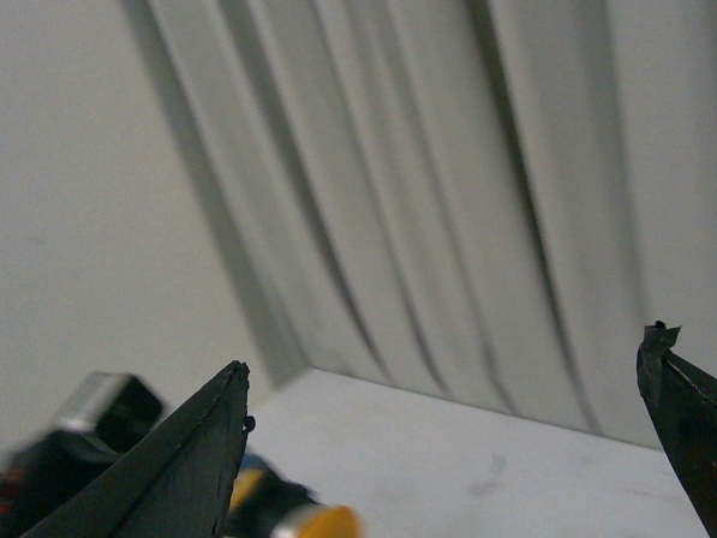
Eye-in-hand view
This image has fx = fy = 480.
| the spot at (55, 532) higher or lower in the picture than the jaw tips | lower |
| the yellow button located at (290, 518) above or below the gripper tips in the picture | below |
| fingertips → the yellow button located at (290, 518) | 12.6 centimetres |
